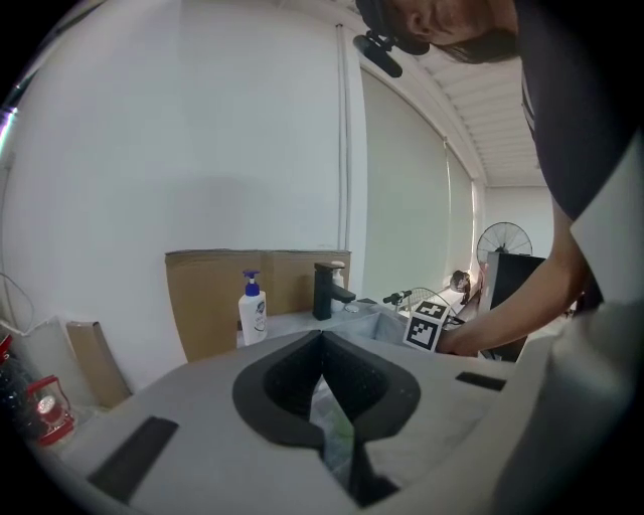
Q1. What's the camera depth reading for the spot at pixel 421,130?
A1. 117.6 centimeters from the camera.

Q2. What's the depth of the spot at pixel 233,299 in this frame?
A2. It's about 41.4 centimeters away.

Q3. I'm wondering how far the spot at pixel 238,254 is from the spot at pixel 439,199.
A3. Close to 198.8 centimeters.

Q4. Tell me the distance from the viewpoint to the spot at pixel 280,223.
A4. Close to 47.9 centimeters.

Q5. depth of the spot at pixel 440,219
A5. The camera is 146.2 centimeters from the spot at pixel 440,219.

